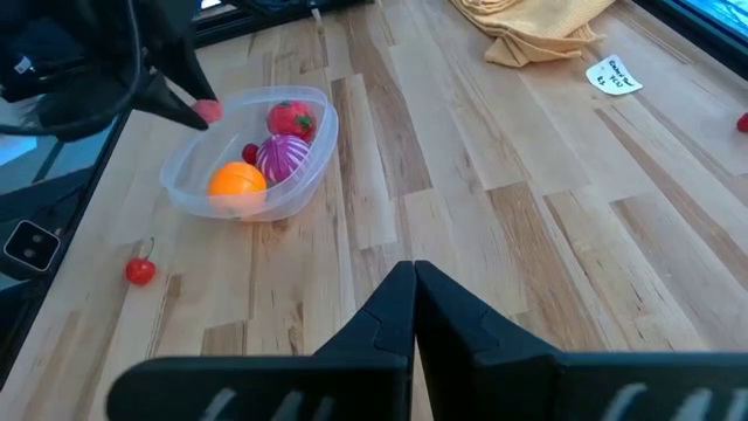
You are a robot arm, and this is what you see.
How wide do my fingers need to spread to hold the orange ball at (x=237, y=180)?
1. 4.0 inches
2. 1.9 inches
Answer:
2.
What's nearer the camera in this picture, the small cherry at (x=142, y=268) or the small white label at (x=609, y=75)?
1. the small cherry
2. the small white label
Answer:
1.
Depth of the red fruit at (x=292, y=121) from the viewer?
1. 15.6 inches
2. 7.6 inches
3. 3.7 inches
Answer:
1.
